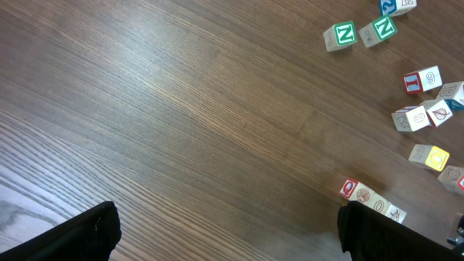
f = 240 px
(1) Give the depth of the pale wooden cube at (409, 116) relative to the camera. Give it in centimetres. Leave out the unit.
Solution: 33
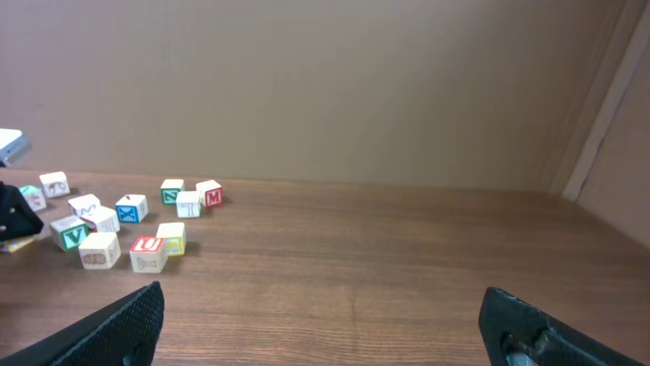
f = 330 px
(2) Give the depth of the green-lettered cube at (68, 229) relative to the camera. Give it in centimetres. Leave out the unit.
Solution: 40
